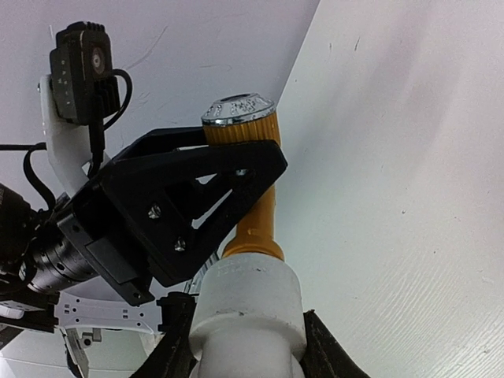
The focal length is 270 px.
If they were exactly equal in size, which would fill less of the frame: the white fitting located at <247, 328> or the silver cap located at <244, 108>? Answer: the silver cap
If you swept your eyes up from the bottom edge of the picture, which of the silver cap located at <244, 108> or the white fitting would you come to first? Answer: the white fitting
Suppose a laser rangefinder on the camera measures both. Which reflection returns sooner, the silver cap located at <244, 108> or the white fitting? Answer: the white fitting
